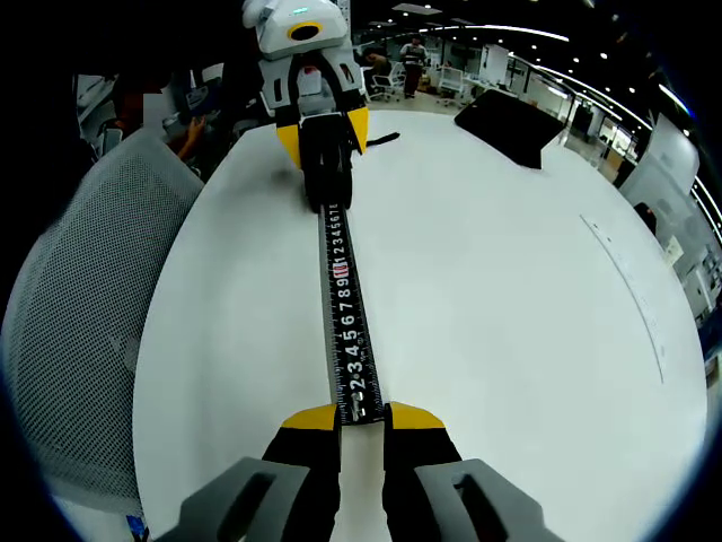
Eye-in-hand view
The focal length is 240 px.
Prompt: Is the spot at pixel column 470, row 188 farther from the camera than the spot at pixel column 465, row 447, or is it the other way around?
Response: spot at pixel column 470, row 188

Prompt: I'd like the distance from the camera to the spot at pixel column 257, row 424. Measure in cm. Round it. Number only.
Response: 12

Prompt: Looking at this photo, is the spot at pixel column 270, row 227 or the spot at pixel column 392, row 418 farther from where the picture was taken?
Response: spot at pixel column 270, row 227

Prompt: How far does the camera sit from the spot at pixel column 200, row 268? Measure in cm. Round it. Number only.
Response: 19

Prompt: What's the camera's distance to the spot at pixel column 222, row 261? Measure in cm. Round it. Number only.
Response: 19

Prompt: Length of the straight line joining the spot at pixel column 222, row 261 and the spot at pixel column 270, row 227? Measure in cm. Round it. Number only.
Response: 6

